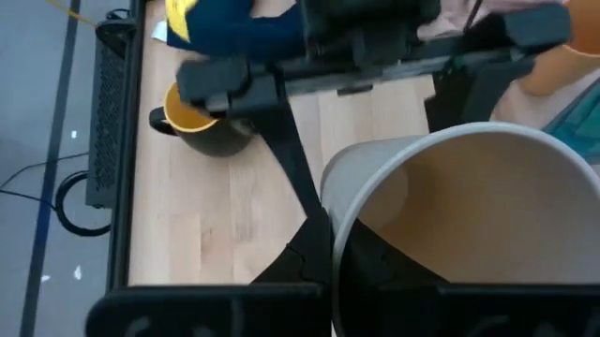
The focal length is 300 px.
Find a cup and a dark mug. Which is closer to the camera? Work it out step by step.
Cup: pixel (475, 195), depth ≈ 14.0 cm
Dark mug: pixel (219, 137), depth ≈ 37.7 cm
Depths: 14.0 < 37.7
Closer to the camera: cup
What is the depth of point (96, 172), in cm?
84.1
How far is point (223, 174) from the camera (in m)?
0.46
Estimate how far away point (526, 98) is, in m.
0.41
